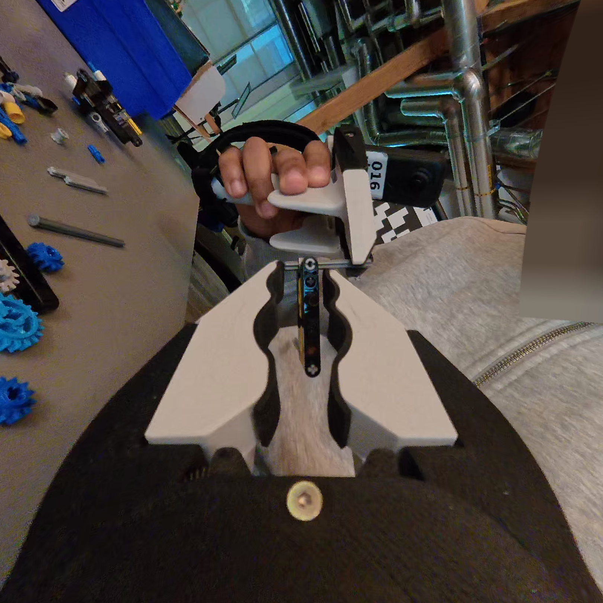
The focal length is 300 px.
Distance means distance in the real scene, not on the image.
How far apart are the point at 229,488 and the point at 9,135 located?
0.22m

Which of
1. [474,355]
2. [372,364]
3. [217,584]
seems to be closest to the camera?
[217,584]

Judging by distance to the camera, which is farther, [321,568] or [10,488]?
[10,488]

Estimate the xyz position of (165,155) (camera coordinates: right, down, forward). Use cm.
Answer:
(-21.6, -23.3, 47.7)

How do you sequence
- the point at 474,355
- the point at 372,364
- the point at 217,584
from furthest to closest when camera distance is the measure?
1. the point at 474,355
2. the point at 372,364
3. the point at 217,584

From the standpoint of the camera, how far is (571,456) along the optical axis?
156 millimetres

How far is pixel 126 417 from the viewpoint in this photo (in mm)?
69

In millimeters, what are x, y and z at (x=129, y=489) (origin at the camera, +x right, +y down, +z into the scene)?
(-31, 34, 57)

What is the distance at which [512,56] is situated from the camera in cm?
264.4

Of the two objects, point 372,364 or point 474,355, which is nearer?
point 372,364

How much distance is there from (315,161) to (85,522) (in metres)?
0.19

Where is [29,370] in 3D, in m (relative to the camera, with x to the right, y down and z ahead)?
(-0.095, 0.024, 0.107)

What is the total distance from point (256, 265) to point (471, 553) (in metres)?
0.31

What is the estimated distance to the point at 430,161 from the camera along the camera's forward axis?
0.24m

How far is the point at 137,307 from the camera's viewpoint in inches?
7.26

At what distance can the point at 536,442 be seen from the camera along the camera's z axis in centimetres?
16.8

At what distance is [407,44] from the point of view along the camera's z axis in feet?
10.28

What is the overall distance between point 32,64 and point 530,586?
1.286 ft

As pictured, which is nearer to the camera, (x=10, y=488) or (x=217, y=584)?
(x=217, y=584)

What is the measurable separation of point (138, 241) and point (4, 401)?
169mm

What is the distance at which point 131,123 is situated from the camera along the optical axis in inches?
12.07

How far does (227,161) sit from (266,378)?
0.595 ft

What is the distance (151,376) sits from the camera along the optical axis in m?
0.08
